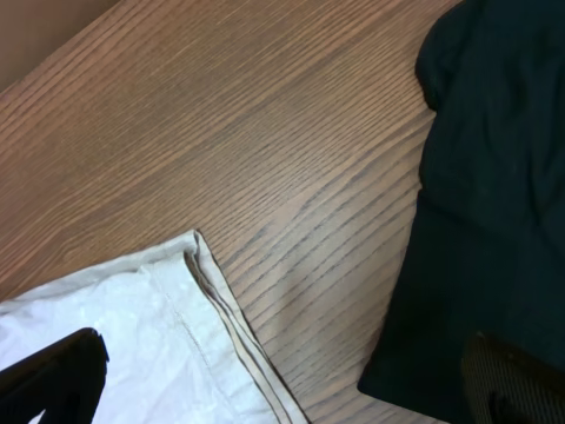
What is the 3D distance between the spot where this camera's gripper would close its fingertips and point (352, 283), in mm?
201

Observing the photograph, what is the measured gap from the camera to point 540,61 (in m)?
0.272

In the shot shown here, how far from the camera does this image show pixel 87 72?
0.350 metres

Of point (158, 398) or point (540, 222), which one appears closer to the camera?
point (540, 222)

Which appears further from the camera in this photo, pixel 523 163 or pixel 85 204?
pixel 85 204

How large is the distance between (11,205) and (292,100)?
0.884ft

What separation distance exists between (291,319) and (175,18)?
0.926ft

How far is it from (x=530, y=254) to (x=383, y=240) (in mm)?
99

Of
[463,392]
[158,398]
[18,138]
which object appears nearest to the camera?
[463,392]

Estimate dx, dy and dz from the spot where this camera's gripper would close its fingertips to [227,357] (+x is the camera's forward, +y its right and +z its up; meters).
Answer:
(0.199, -0.042, -0.077)

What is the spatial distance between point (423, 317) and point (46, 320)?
1.002 feet

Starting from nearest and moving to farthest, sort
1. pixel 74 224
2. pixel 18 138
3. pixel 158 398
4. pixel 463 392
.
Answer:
pixel 463 392, pixel 158 398, pixel 74 224, pixel 18 138

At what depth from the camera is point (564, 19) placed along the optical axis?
0.895ft

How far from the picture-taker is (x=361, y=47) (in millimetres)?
312

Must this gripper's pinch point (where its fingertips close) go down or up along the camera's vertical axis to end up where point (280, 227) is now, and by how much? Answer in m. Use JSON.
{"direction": "up", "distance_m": 0.022}

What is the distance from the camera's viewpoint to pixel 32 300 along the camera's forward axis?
326 mm

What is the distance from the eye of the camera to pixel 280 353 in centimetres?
28.9

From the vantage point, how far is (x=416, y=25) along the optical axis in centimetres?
30.7

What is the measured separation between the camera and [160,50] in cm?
34.1

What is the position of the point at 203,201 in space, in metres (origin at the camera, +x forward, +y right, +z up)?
(0.315, -0.065, 0.008)

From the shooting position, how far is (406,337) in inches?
10.70

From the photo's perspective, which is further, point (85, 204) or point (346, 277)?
point (85, 204)

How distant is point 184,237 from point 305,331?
0.122 meters

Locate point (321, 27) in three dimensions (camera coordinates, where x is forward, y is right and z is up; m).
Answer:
(0.320, 0.033, 0.155)

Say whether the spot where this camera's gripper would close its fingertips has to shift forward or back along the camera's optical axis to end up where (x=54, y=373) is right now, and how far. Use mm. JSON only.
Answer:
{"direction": "back", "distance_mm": 20}

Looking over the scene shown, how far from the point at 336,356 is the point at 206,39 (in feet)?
0.935

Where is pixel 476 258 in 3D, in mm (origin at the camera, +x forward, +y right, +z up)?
(269, 137, -33)
